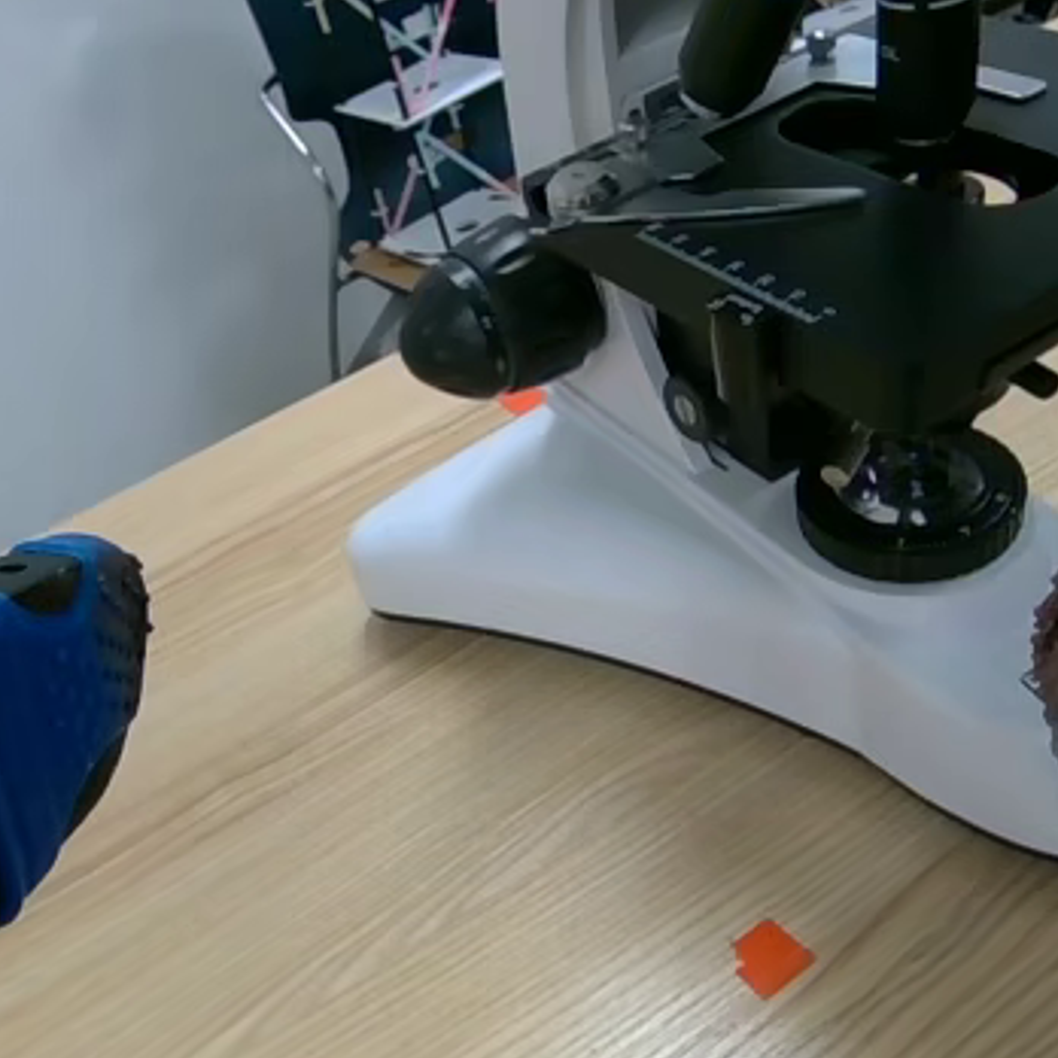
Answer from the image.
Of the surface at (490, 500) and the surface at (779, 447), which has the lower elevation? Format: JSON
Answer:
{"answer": "surface at (490, 500)"}
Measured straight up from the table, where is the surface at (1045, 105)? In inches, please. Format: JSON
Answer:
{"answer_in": 7}
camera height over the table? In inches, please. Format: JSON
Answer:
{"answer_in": 13}
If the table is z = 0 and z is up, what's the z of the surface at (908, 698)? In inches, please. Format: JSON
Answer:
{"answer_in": 2}
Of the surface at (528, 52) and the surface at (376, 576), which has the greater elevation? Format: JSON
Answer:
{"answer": "surface at (528, 52)"}
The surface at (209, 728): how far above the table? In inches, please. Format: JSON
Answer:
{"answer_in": 0}
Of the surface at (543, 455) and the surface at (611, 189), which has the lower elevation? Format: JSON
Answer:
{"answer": "surface at (543, 455)"}
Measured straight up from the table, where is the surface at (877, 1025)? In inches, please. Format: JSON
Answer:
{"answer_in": 0}
